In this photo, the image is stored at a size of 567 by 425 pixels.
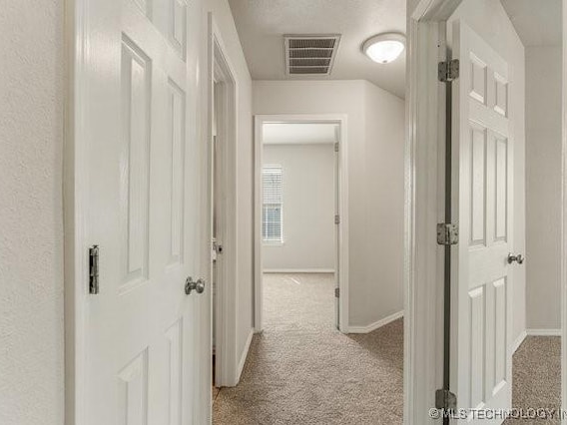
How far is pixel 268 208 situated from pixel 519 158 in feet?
17.8

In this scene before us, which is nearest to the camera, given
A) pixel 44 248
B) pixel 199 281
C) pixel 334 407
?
pixel 44 248

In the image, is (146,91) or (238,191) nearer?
(146,91)

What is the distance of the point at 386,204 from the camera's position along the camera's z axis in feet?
12.5

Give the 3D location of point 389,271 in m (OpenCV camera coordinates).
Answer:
(1.11, 0.62, 3.81)

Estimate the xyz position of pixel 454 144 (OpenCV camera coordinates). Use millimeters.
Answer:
(725, -290, 1545)

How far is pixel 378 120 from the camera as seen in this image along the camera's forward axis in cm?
372

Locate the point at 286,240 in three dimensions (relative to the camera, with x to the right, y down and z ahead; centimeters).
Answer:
(7, 57, 737)

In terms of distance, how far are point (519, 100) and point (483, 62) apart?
2.50 ft

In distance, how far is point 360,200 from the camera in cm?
353

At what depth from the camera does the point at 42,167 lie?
1.96 ft

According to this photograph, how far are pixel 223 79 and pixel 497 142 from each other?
1.65 m

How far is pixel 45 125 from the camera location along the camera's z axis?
61 centimetres

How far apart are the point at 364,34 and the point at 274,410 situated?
257 centimetres

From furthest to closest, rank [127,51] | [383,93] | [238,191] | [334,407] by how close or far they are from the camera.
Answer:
[383,93] → [238,191] → [334,407] → [127,51]

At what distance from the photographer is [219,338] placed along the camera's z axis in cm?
237

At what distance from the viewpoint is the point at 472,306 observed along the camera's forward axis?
1648 mm

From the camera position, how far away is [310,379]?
2.48 meters

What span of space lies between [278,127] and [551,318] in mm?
4316

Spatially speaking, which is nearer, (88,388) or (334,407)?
(88,388)

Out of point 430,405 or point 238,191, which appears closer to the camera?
point 430,405

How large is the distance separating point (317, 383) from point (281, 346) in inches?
28.5

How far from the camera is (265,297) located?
16.6 ft
